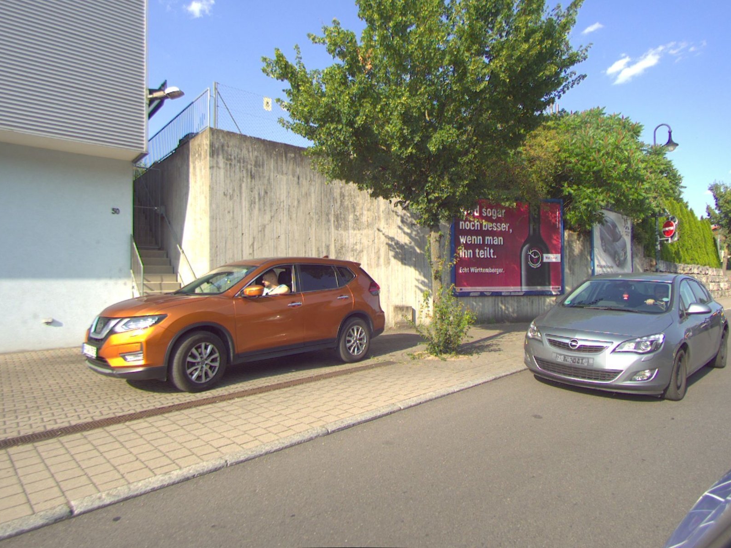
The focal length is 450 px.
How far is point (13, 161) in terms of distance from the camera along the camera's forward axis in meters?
8.79

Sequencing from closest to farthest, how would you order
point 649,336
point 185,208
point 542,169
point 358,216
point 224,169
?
point 649,336 < point 224,169 < point 185,208 < point 358,216 < point 542,169

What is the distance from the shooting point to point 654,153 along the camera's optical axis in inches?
608

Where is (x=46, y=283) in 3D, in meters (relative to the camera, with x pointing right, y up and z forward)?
(-6.54, -0.18, 9.14)

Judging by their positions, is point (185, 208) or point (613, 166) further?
point (613, 166)

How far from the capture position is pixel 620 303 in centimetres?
720

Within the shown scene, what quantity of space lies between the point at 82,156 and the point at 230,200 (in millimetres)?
3297

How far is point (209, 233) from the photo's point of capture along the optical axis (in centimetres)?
932

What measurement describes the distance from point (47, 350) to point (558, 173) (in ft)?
46.2

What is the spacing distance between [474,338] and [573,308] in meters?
3.39

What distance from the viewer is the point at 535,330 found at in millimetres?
6240

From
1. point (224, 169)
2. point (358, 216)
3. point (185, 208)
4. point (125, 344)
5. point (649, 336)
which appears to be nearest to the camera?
point (125, 344)

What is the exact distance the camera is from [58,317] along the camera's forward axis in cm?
926

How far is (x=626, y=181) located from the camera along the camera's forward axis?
12.7m

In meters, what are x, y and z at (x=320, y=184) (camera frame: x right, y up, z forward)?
(-1.12, 2.14, 11.17)

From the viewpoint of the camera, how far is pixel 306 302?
666cm

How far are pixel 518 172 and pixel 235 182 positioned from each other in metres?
7.51

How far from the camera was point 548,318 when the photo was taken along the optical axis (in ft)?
19.8

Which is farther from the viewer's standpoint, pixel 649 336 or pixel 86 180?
pixel 86 180

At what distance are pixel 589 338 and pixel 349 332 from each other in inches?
136

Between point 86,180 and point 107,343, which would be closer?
point 107,343

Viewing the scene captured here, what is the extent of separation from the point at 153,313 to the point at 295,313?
189 centimetres

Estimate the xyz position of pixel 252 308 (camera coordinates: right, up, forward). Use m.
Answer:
(-1.49, -0.43, 5.97)
